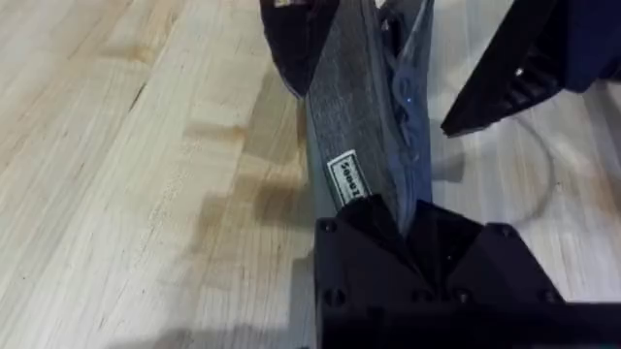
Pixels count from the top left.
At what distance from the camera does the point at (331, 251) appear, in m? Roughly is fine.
Close to 0.14 meters.
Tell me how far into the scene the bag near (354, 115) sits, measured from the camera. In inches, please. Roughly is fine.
That's 8 inches.
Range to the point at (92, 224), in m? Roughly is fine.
Around 0.23 meters.
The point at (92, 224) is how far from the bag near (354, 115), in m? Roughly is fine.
It comes to 0.18 meters.
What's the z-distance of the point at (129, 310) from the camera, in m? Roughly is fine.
0.21 meters, roughly.
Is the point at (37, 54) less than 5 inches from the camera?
No.
